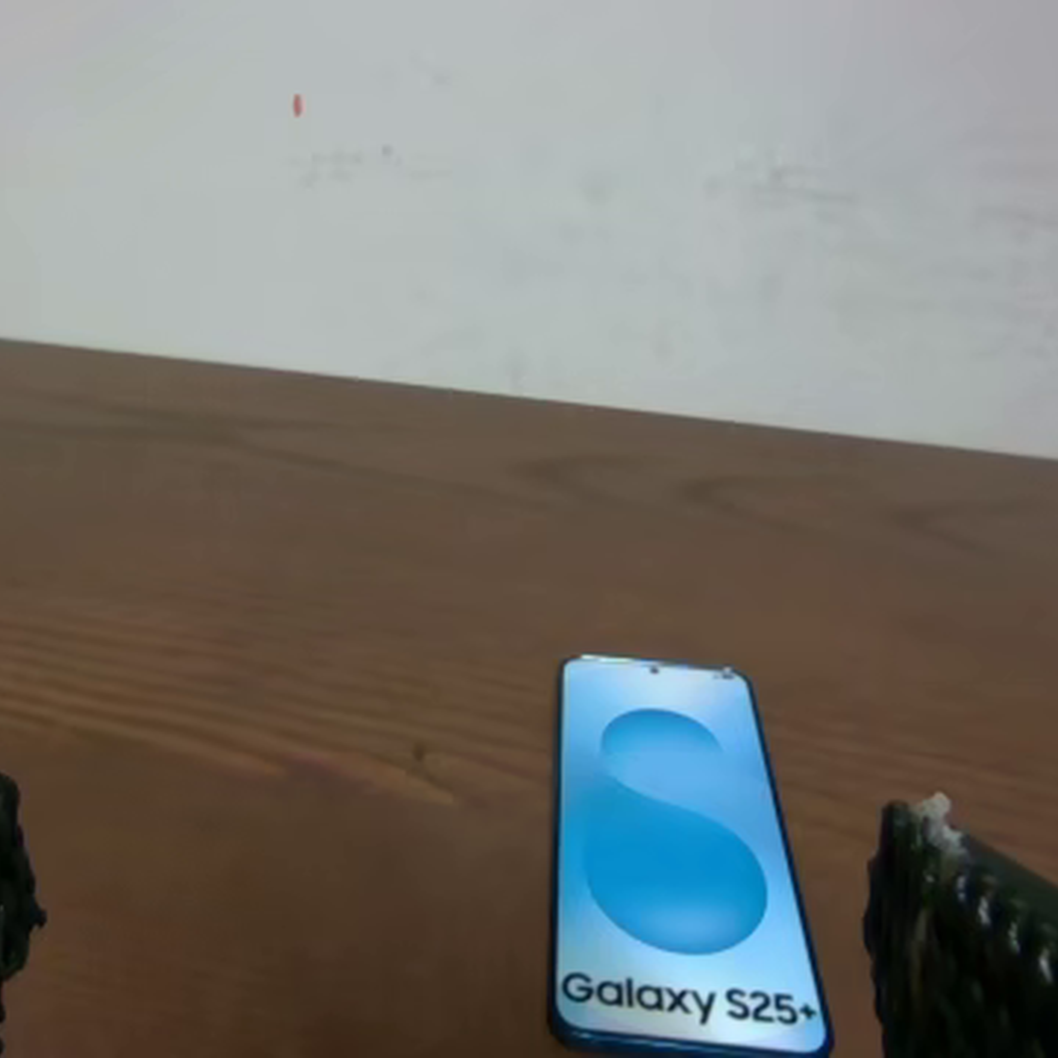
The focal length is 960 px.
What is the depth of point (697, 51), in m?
0.508
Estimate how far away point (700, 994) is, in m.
0.257
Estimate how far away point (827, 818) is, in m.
0.324
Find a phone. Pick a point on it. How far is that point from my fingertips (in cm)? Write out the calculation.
Where the fingertips would meet: at (451, 867), depth: about 9.5 cm
Phone: at (683, 968), depth: about 26.3 cm
Ahead = object depth - fingertip depth = 26.3 - 9.5 = 16.8 cm
Right of the fingertips: about 6.3 cm
Down from the fingertips: about 8.8 cm
Distance = sqrt(ahead^2 + right^2 + down^2) = sqrt(16.8^2 + 6.3^2 + 8.8^2) = 20.0 cm
